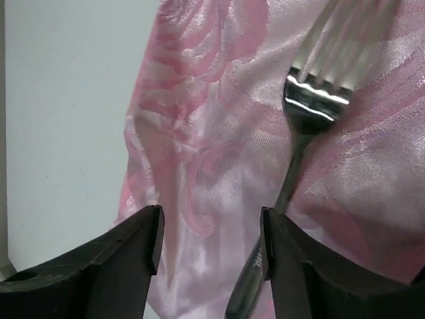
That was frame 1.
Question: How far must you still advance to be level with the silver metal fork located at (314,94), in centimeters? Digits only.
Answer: 2.9

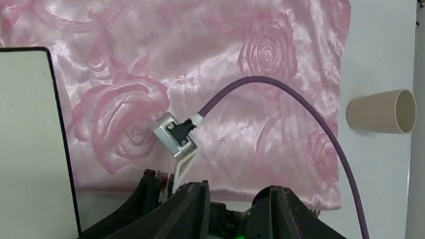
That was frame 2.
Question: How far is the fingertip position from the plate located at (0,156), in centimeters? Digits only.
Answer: 26.0

